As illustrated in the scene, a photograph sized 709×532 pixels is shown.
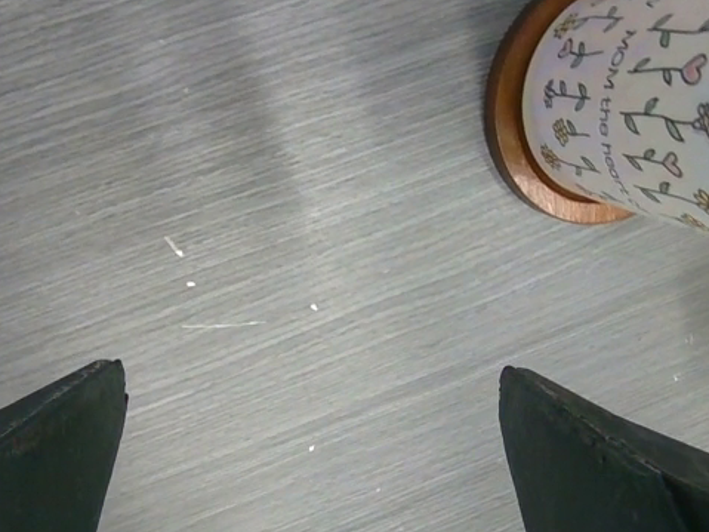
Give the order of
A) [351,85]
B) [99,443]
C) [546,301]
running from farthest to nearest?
[546,301]
[351,85]
[99,443]

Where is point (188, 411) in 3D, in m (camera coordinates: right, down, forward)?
(-0.077, 0.067, 0.288)

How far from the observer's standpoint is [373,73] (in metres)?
0.269

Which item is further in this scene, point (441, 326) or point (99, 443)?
point (441, 326)

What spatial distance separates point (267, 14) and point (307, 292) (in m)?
0.116

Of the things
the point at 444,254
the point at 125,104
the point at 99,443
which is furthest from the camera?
the point at 444,254

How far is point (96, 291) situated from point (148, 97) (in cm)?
8.3

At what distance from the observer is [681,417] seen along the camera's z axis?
0.366 m

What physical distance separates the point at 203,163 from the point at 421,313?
12.2cm

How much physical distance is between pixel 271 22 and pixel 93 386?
17.5cm

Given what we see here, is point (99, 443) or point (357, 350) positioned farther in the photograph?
point (357, 350)

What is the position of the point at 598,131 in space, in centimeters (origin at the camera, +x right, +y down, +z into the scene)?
(8.3, -4.6, 22.5)

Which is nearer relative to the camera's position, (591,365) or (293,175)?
(293,175)

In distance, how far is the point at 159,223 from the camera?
0.861 feet

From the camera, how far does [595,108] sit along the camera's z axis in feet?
0.735

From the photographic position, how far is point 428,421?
0.324 m

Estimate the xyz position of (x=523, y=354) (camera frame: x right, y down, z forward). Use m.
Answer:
(0.085, 0.045, 0.327)

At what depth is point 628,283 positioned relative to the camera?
0.331m

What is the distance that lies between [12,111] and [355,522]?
25.0 cm

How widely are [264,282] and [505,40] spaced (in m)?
0.145

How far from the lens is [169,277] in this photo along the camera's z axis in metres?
0.270

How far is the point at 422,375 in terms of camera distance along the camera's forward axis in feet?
1.033

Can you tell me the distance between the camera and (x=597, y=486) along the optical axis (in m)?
0.098
